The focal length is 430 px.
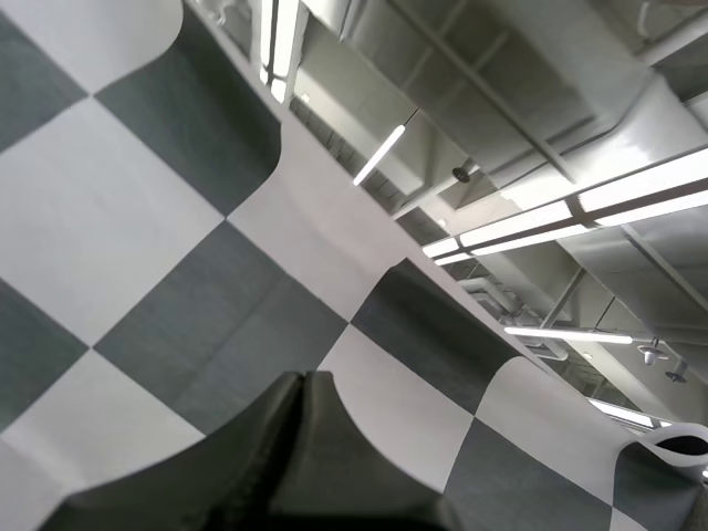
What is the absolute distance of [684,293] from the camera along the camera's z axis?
5.708ft

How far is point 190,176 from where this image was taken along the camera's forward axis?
395 mm

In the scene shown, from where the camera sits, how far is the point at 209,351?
35.9cm

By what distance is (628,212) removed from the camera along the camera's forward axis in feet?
4.47

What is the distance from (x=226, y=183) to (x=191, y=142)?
0.162 ft

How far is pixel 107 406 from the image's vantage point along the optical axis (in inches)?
12.68

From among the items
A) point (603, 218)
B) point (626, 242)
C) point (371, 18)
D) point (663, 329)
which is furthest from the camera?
point (663, 329)

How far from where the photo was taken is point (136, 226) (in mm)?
365

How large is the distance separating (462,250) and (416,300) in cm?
173.2

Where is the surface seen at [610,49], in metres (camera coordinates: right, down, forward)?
(0.822, -0.716, 1.376)

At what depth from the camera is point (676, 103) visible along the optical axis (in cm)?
139.6

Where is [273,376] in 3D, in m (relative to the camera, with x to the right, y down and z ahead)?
(-0.071, 0.092, 0.370)

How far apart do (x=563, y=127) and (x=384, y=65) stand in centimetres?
85.7

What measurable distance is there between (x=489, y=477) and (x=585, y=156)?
156.6cm

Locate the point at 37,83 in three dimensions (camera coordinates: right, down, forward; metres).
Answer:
(-0.270, -0.158, 0.359)

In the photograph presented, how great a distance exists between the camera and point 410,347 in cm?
42.0

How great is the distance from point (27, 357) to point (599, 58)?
1.68 m

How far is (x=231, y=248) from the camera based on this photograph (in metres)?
0.39

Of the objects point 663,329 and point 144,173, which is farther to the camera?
point 663,329

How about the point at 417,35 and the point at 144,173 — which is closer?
the point at 144,173

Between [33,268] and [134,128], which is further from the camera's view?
[134,128]

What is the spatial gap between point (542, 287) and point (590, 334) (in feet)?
1.26

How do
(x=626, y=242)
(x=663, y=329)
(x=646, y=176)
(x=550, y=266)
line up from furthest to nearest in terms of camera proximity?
1. (x=550, y=266)
2. (x=663, y=329)
3. (x=626, y=242)
4. (x=646, y=176)
